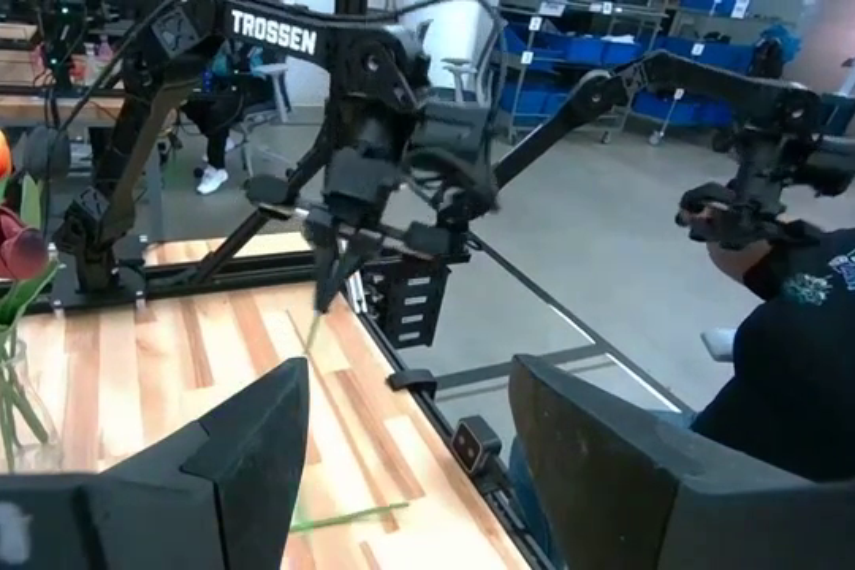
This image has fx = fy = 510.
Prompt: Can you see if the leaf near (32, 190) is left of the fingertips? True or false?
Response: true

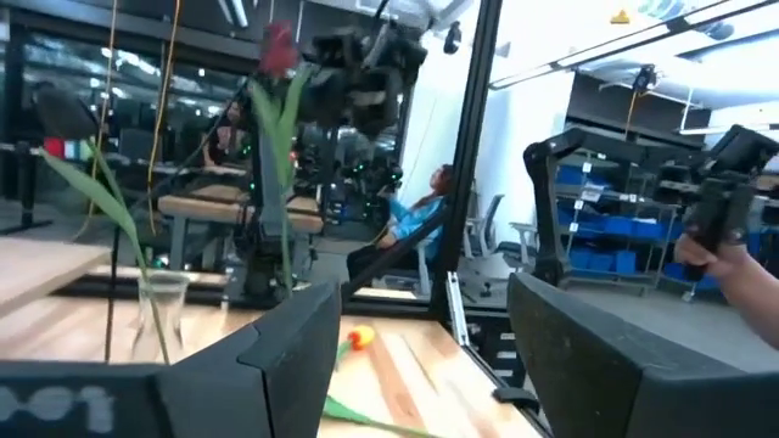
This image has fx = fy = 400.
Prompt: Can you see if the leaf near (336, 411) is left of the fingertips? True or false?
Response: true

